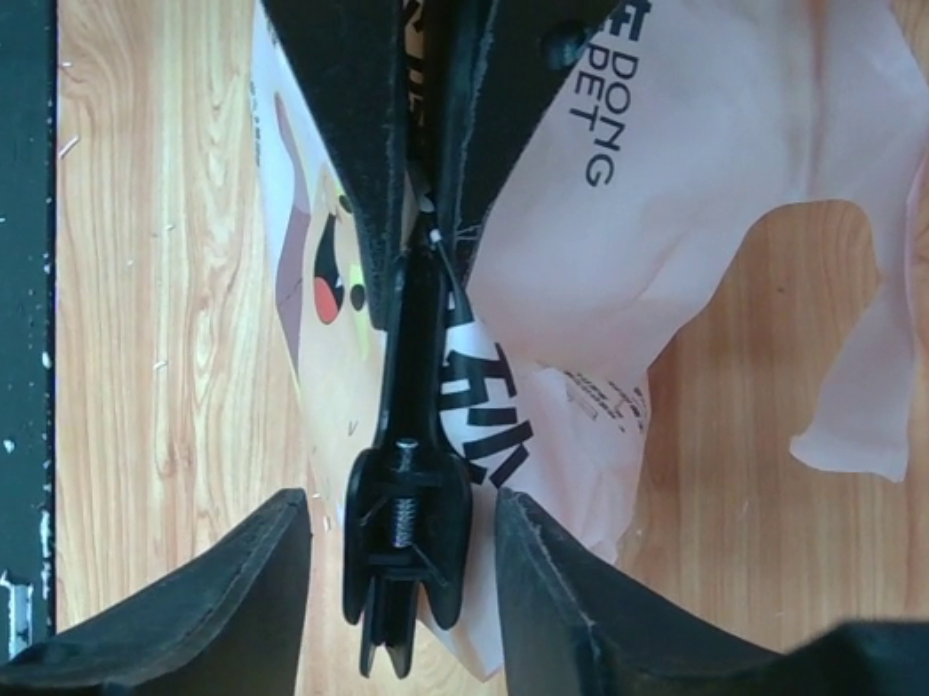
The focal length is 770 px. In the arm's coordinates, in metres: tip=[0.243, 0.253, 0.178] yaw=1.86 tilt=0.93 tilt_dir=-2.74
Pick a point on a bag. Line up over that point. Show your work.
Bag: pixel (738, 107)
Going straight down, the gripper lands at: (368, 514)
Offset right in the picture ≈ 0.082 m
Offset up in the picture ≈ 0.093 m
Picture right, in the arm's axes = (cos(yaw), sin(yaw)) = (cos(1.86), sin(1.86)) = (-0.285, 0.958)
Picture up, in the arm's axes = (-sin(yaw), cos(yaw)) = (-0.958, -0.285)
Move = offset right * picture right + offset up * picture up = 0.082 * (-0.285, 0.958) + 0.093 * (-0.958, -0.285) = (-0.112, 0.052) m
Goal = tip + move = (0.243, 0.253) + (-0.112, 0.052) = (0.131, 0.305) m
Distance to move = sqrt((-0.112)^2 + 0.052^2) = 0.123 m
Already lined up (within 0.02 m)? 0.123 >= 0.02, so no
